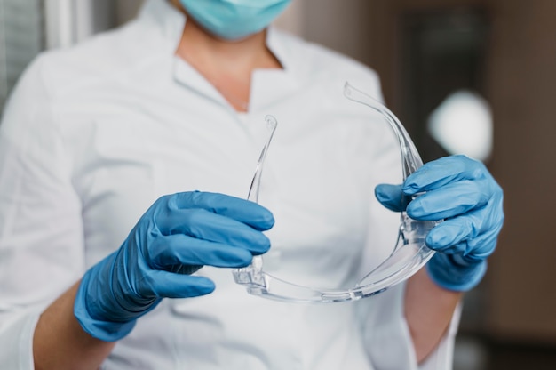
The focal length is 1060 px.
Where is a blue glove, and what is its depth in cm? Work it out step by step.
Location: (170, 258)
Edges: (77, 317), (257, 205)
Size in pixels = √((257 - 77)² + (317 - 205)²) = 212 px
Actual size ≈ 17.5 cm
Depth = focal length × actual size / size in pixels = 1060 × 17.5 / 212 = 87.5 cm
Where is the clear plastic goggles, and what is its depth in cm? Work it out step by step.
Location: (381, 273)
Edges: (294, 300), (417, 152)
Size in pixels = √((417 - 294)² + (300 - 152)²) = 192 px
Actual size ≈ 17.0 cm
Depth = focal length × actual size / size in pixels = 1060 × 17.0 / 192 = 93.9 cm
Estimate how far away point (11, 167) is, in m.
1.01
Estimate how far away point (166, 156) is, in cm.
103.9
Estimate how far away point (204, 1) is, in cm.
105.2
